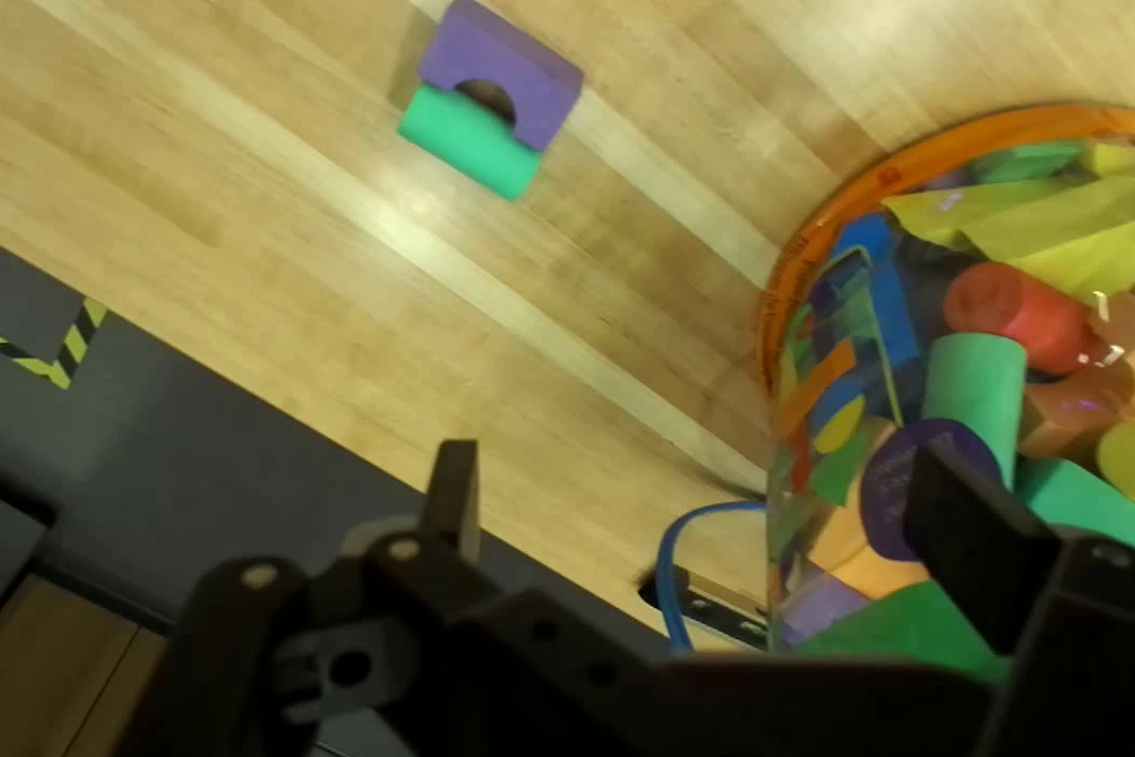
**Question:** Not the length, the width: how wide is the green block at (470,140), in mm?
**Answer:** about 34 millimeters

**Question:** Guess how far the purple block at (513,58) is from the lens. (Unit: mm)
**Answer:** about 388 millimeters

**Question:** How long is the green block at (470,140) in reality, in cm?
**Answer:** about 7.3 centimeters

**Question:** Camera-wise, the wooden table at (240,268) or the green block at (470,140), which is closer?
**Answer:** the green block

